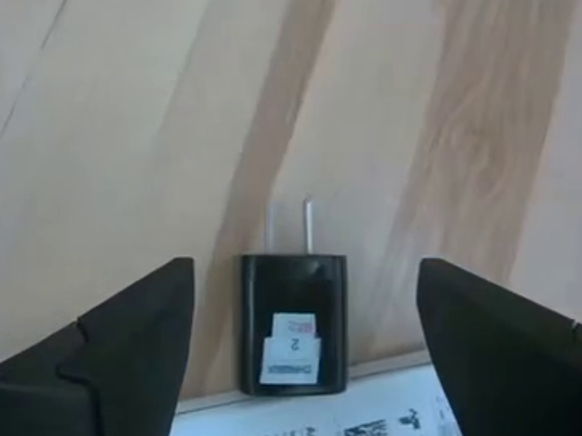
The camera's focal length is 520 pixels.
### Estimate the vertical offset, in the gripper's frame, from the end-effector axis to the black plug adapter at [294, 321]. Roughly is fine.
3 centimeters down.

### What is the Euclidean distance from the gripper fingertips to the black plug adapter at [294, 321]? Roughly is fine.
4 centimeters.

